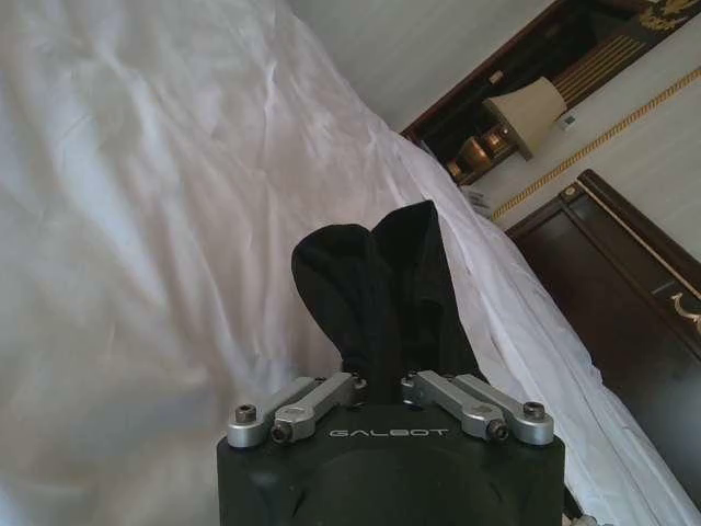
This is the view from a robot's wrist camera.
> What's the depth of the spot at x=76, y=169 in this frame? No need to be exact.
approx. 10 in
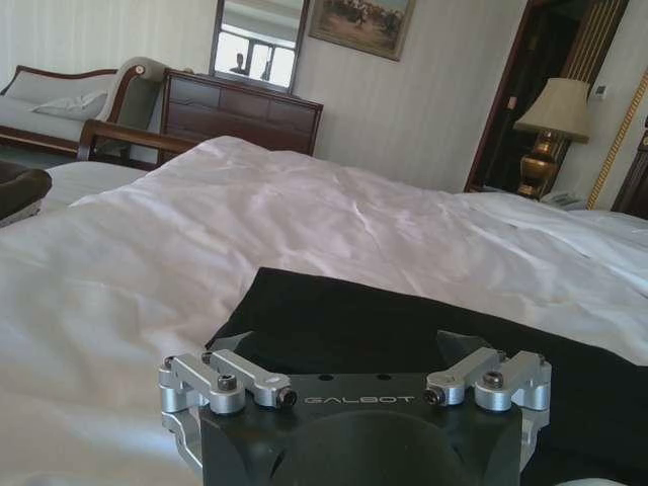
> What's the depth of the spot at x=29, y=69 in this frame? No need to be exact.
approx. 119 in
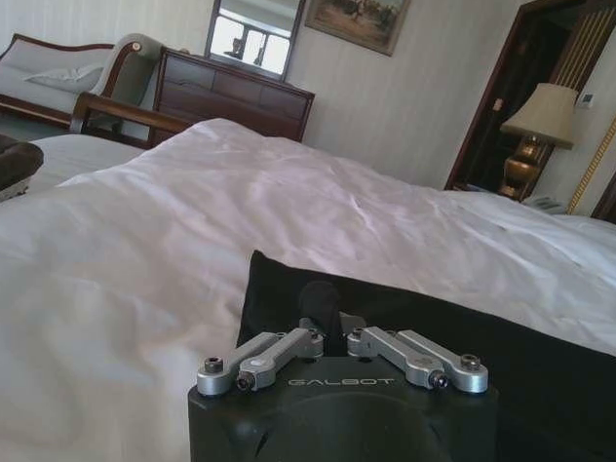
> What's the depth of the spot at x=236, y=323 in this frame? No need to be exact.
approx. 13 in
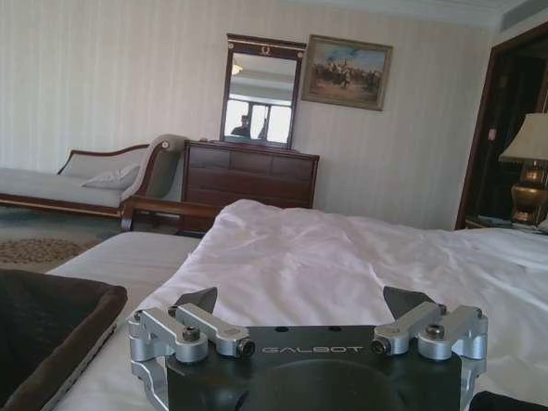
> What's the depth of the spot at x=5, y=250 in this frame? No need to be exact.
approx. 96 in
